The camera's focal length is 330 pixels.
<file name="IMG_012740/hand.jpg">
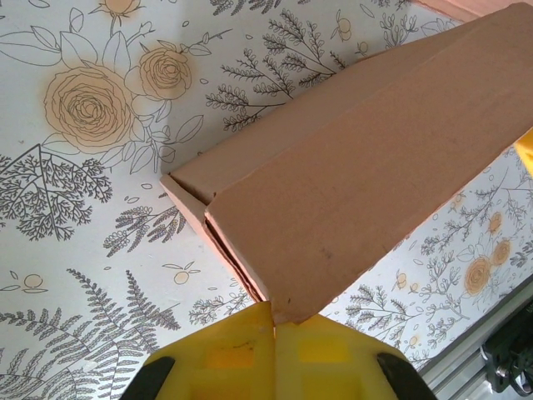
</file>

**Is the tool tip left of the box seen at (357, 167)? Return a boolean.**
true

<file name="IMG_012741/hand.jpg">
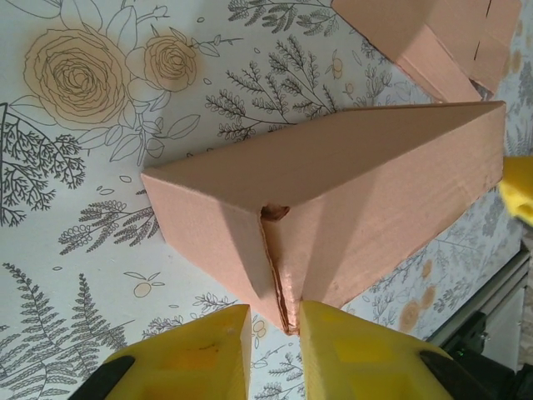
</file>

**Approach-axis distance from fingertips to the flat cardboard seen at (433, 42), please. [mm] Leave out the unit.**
235

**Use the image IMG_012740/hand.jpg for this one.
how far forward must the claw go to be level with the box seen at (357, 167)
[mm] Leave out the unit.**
26

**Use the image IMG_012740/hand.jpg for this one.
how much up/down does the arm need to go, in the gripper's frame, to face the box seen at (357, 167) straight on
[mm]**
up by 37

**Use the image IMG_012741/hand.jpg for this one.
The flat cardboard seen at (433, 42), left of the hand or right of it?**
right

